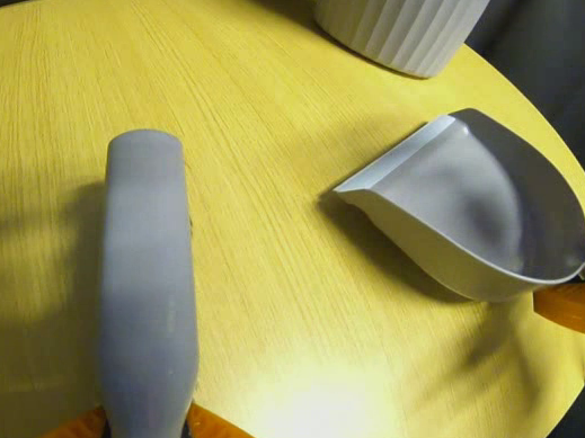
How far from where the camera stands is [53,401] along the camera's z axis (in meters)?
0.119

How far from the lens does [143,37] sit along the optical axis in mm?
294

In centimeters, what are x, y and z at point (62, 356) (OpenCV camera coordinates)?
(-10.3, 7.5, 13.2)

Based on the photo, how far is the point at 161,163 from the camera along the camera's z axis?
0.128 meters

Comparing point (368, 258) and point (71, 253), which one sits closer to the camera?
point (71, 253)

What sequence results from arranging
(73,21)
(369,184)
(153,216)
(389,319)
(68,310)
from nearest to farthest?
1. (153,216)
2. (68,310)
3. (389,319)
4. (369,184)
5. (73,21)

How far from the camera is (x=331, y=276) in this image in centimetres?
20.5

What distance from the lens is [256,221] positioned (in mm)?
209

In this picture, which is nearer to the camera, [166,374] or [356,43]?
[166,374]

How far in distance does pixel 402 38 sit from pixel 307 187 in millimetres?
246

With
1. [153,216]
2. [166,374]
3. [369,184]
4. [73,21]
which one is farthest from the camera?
[73,21]

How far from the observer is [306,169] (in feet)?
0.803

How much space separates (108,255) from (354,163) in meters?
0.201

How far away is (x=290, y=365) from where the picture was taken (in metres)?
0.169

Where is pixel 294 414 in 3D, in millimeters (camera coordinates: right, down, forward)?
(10, 107, 157)

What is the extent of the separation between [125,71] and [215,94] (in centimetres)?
8.1

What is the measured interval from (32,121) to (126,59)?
0.113 m

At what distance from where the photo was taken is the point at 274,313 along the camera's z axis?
18.1cm

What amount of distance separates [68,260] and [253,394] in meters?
0.124

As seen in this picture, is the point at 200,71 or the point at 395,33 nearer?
the point at 200,71

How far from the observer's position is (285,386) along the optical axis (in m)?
0.163

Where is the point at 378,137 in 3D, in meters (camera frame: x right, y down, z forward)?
(0.076, -0.075, 0.294)

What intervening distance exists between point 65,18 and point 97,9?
0.042 meters
